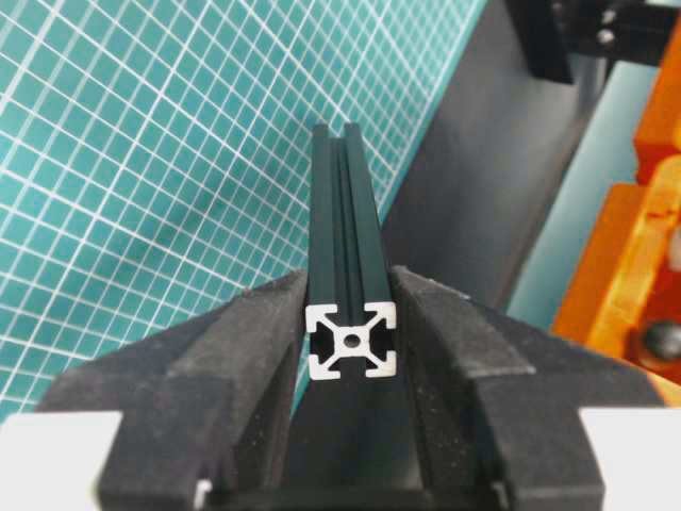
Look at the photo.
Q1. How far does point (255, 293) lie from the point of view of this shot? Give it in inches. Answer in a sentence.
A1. Looking through the camera, point (255, 293) is about 5.1 inches away.

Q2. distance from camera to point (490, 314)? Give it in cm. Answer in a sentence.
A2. Point (490, 314) lies at roughly 11.6 centimeters from the camera.

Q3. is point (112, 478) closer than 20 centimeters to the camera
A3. Yep.

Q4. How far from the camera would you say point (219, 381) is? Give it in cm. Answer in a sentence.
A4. Measured from the camera, point (219, 381) is 9.0 centimeters away.

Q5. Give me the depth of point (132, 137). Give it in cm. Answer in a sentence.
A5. From the lens, point (132, 137) is about 23.3 centimeters away.

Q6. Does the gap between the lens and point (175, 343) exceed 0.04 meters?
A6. Yep.

